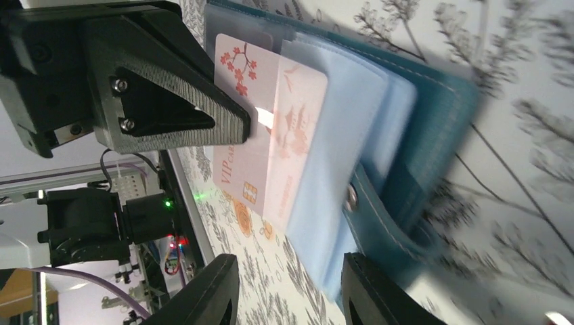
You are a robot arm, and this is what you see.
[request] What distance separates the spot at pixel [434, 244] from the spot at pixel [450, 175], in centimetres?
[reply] A straight line from the spot at pixel [434, 244] to the spot at pixel [450, 175] would be 2.2 cm long.
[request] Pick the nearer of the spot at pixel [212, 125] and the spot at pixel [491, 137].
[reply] Between the spot at pixel [212, 125] and the spot at pixel [491, 137], the lens is nearest to the spot at pixel [491, 137].
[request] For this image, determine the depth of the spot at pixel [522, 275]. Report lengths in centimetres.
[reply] In this image, the depth of the spot at pixel [522, 275] is roughly 6.8 cm.
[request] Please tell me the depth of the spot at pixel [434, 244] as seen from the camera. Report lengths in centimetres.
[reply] The z-distance from the camera to the spot at pixel [434, 244] is 8.6 cm.
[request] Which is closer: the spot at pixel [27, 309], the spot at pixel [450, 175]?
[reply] Out of the spot at pixel [27, 309] and the spot at pixel [450, 175], closest to the camera is the spot at pixel [450, 175].
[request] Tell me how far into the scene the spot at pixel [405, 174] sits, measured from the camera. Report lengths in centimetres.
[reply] From the viewpoint of this photo, the spot at pixel [405, 174] is 8.3 cm away.
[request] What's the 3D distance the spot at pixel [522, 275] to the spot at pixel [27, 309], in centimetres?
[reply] A straight line from the spot at pixel [522, 275] to the spot at pixel [27, 309] would be 447.6 cm long.
